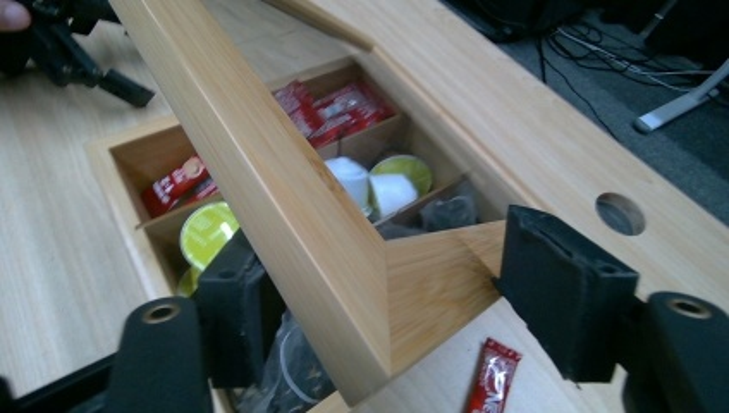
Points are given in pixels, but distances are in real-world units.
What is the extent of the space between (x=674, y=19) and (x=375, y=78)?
6.486 feet

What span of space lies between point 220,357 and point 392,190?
20.3cm

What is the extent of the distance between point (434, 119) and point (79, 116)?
1.069 feet

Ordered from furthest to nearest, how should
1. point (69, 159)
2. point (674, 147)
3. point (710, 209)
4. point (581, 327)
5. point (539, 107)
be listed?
point (674, 147), point (710, 209), point (539, 107), point (69, 159), point (581, 327)

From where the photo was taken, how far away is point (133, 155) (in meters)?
0.259

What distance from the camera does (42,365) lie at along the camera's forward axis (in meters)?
0.238

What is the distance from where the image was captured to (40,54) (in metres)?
0.298

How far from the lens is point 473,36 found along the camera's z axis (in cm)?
49.3

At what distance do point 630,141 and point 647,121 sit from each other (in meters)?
0.119

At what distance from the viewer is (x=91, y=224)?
29.1 centimetres

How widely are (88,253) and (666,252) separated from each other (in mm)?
492

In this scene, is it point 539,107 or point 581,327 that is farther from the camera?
point 539,107

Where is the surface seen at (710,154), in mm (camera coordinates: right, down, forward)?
(1306, -197, 1397)

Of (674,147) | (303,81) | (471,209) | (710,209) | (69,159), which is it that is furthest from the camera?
(674,147)

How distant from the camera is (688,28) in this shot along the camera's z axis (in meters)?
1.595

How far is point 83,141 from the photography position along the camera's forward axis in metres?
0.332

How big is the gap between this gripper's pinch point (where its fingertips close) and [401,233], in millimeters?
124

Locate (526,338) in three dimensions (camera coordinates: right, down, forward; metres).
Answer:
(0.125, 0.101, 0.285)

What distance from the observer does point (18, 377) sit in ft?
0.766

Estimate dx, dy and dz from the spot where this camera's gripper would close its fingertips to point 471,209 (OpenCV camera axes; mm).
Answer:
(65, -5, 143)

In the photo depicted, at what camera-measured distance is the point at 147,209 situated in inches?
10.61

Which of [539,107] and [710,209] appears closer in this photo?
[539,107]

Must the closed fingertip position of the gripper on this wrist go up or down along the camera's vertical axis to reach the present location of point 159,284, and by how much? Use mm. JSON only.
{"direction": "down", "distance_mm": 36}

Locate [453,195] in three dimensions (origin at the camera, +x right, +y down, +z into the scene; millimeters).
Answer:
(62, -8, 259)

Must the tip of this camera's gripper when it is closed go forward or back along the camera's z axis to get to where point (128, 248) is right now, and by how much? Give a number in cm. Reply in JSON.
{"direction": "forward", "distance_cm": 9.9}

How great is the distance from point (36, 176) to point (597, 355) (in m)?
0.400

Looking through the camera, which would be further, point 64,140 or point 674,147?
point 674,147
